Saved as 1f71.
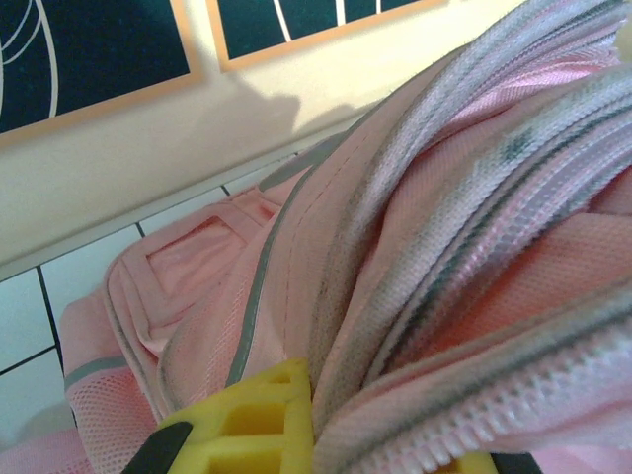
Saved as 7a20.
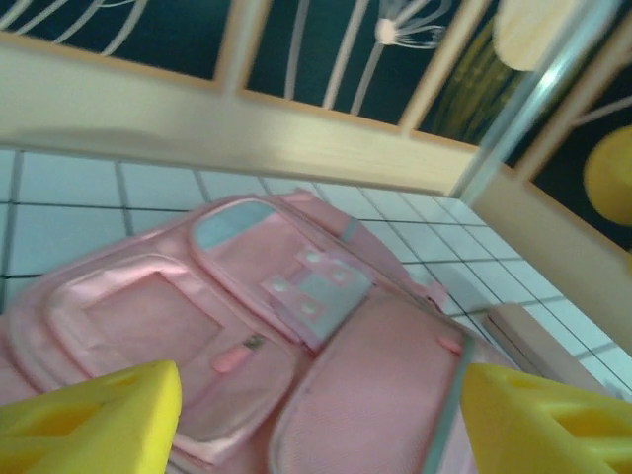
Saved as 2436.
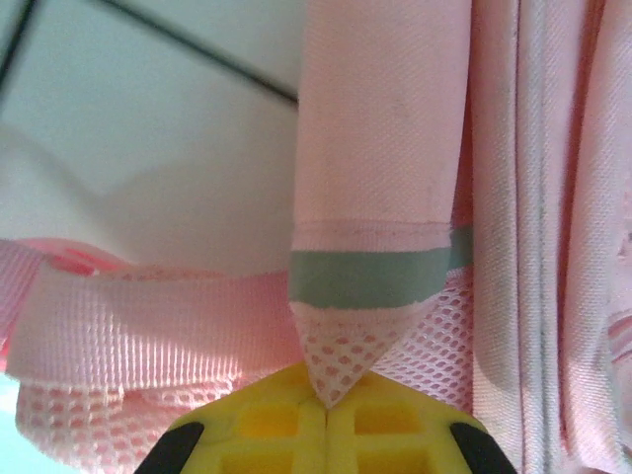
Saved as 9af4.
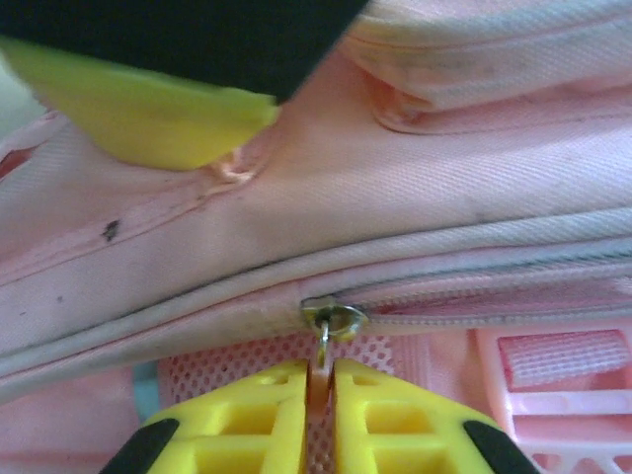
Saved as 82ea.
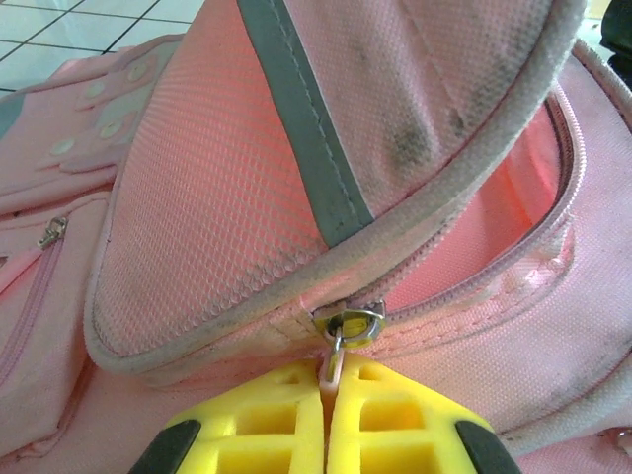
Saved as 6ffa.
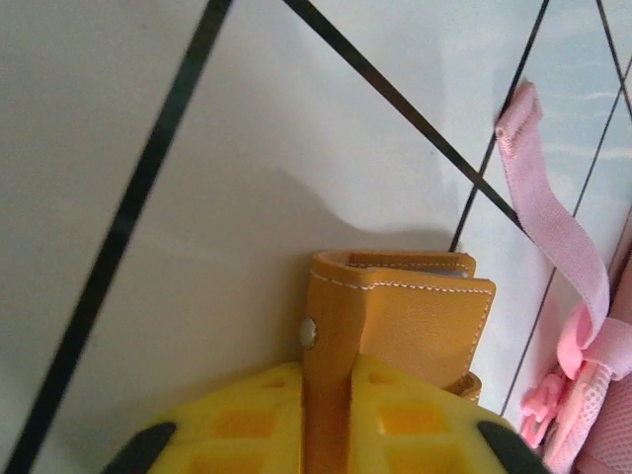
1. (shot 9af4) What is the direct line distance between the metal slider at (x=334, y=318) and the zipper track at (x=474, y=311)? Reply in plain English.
My estimate is 3.3 cm.
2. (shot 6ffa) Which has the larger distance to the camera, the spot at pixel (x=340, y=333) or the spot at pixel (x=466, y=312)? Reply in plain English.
Looks like the spot at pixel (x=466, y=312).
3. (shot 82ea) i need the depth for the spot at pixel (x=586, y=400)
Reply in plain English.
Close to 9.6 cm.
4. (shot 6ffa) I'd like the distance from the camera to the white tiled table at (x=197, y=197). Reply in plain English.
Estimated at 7.3 cm.
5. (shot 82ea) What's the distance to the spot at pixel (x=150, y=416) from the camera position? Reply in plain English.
Its depth is about 12.2 cm.
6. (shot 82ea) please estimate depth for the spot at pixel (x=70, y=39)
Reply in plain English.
Around 47.5 cm.
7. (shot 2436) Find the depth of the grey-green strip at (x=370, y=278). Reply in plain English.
Looks like 7.3 cm.
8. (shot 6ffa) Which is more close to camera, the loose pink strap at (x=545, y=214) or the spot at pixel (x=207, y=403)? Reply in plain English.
It's the spot at pixel (x=207, y=403).
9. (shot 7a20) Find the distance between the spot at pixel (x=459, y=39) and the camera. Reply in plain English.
That's 65.2 cm.
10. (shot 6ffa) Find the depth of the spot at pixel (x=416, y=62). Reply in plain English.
Looks like 10.2 cm.
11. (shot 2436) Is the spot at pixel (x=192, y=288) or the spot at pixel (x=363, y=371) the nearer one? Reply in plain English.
The spot at pixel (x=363, y=371) is nearer the lens.
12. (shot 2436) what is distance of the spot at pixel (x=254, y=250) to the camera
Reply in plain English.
About 12.3 cm.
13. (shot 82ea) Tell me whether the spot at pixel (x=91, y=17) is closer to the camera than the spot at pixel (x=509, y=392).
no
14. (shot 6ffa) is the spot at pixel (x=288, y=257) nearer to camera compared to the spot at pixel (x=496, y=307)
yes
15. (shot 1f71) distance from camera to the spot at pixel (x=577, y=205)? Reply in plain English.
Around 6.7 cm.
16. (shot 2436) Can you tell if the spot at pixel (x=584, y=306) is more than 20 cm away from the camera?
no
